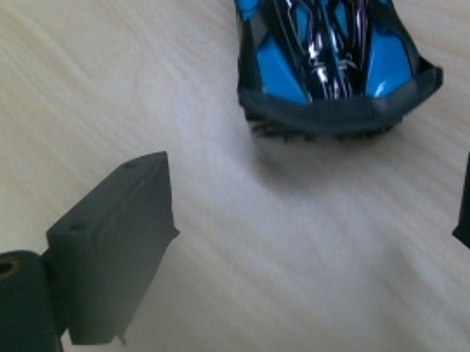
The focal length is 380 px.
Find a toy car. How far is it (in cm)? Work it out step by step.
Pixel: (337, 75)
Edge pixels: (239, 43), (405, 30)
Apparent span = sqrt((405 - 239)^2 + (43 - 30)^2) = 167 px
Physical span: about 6.0 cm
Depth = focal length * physical span / apparent span = 380 * 6.0 / 167 = 13.7 cm
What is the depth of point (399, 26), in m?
0.14
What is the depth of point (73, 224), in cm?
6.5
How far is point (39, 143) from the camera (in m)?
0.15
